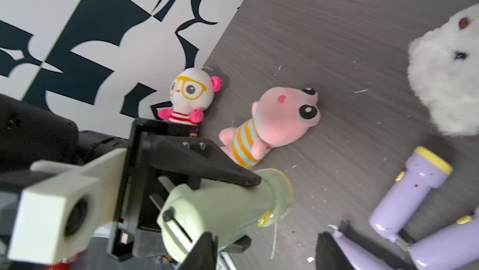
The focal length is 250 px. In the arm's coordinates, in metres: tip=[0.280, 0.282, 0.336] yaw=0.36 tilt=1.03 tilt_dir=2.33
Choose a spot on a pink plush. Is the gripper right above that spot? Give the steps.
Pink plush: pixel (285, 113)
Going straight down, the gripper lands at: (393, 235)
Error right in the picture: about -0.123 m
Error up in the picture: about 0.164 m
Picture right, in the arm's axes = (cos(yaw), sin(yaw)) = (cos(0.36), sin(0.36)) = (0.936, 0.352)
Picture up, in the arm's axes = (-sin(yaw), cos(yaw)) = (-0.352, 0.936)
Move = error right * picture right + error up * picture up = -0.123 * (0.936, 0.352) + 0.164 * (-0.352, 0.936) = (-0.173, 0.110) m
Target = tip + move = (0.280, 0.282) + (-0.173, 0.110) = (0.107, 0.392) m
Distance to move = sqrt((-0.173)^2 + 0.110^2) = 0.205 m
Lined up (within 0.02 m)? 0.205 >= 0.02, so no
